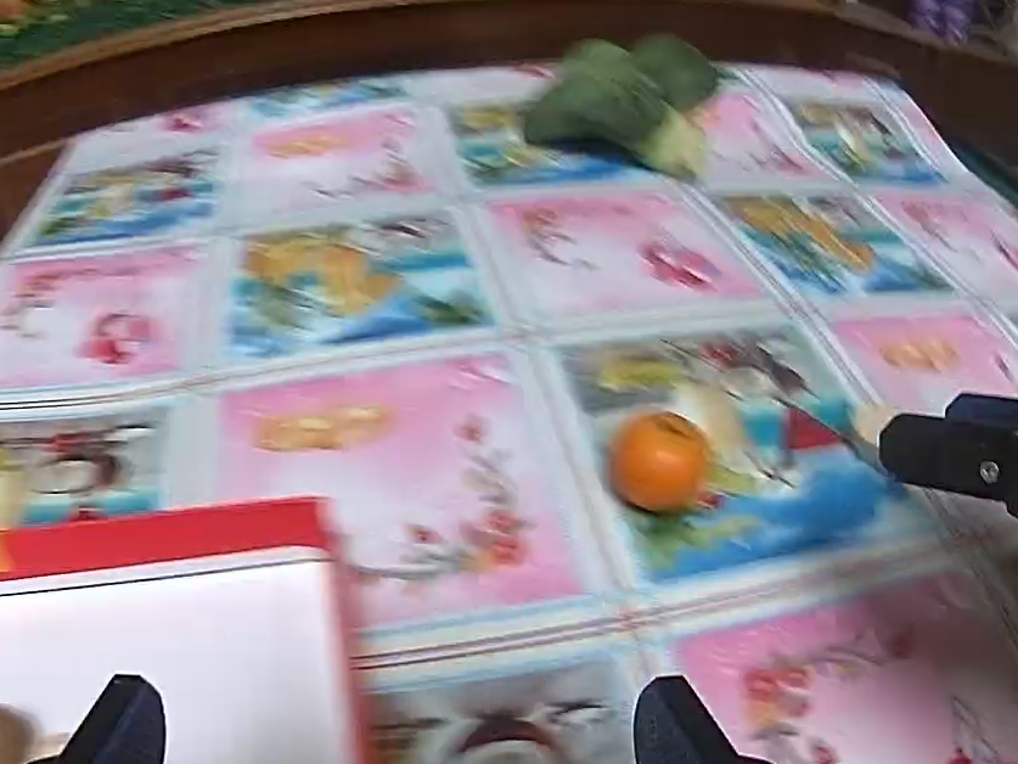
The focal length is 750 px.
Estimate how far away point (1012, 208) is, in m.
0.426
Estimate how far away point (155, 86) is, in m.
1.096
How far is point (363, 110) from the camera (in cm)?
51.7
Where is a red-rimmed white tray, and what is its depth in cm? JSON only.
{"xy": [221, 604], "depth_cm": 23.1}
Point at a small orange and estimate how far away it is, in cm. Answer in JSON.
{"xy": [661, 455], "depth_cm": 23.5}
